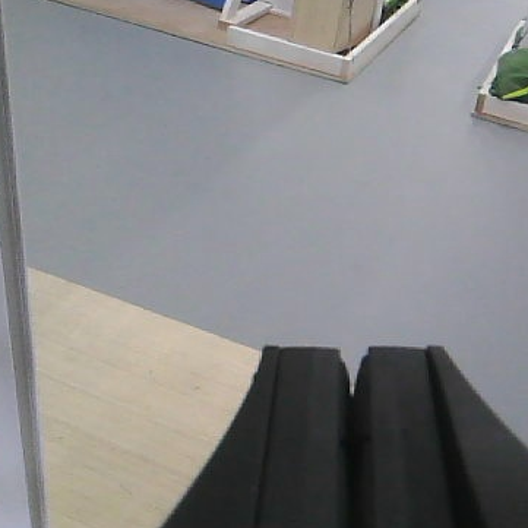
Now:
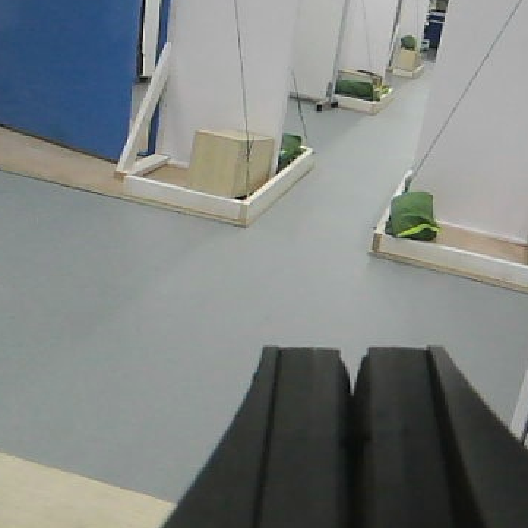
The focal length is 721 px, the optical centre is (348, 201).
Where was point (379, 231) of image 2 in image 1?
[484, 92]
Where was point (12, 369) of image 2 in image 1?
[129, 221]
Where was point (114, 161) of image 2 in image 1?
[218, 9]
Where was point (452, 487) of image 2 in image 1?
on the gripper
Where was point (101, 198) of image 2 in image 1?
[206, 48]
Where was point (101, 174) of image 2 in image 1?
[206, 23]
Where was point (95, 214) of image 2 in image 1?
[201, 66]
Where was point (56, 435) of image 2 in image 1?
[170, 286]
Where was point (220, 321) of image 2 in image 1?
[320, 182]
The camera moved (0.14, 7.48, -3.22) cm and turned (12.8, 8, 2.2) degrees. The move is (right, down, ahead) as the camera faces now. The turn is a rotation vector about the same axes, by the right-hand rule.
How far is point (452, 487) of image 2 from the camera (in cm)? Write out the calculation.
In image 1: it moves with the camera, so can't triangulate
Depth ≈ 8.2 cm
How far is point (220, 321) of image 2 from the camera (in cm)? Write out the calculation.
In image 1: (320, 182)
Lens distortion: small
Without the rotation = (320, 182) rotated by (-12.8, -8, -2.2) degrees = (218, 349)
Parallax in y = 349 - 321 = 28 px
Pixels from centre = 349 - 201 = 148 px
Depth = (focal length * move down - pixels from centre * move ahead) / parallax = (721 * 7.48 - 148 * (-3.22)) / 28 = (5393.08 - (-476.56)) / 28 = 5869.64 / 28 = 209.6 cm
